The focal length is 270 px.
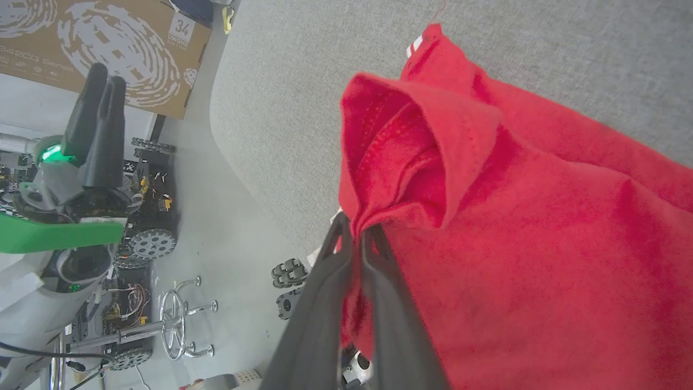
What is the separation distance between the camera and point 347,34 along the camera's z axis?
0.234 metres

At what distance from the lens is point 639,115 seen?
114 mm

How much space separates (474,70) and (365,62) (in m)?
0.098

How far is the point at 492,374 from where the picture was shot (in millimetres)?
128

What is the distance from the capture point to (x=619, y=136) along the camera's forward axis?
11.3cm

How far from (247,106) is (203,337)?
1.455m

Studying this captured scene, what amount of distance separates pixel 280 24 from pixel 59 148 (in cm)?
24.9

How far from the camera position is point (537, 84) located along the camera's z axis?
0.461 ft

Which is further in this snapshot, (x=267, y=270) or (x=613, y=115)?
(x=267, y=270)

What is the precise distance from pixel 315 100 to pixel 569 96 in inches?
7.56

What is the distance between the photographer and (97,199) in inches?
7.85

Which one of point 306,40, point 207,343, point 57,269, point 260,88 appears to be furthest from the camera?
point 207,343

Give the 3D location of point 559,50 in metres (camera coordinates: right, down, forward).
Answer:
(0.111, -0.075, 0.135)

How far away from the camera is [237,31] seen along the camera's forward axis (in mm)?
388

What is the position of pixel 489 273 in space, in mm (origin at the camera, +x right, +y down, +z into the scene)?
(70, 40, 130)

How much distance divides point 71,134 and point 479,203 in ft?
1.014

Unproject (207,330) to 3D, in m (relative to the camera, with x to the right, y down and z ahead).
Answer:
(-0.712, 0.698, 1.333)

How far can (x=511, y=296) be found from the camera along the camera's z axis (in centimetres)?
12.6

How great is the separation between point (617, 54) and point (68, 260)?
1.226 ft

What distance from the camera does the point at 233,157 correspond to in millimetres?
379

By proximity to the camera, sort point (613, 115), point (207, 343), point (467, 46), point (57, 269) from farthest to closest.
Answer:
point (207, 343), point (57, 269), point (467, 46), point (613, 115)

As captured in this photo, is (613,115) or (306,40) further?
(306,40)

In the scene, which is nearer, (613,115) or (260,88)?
(613,115)
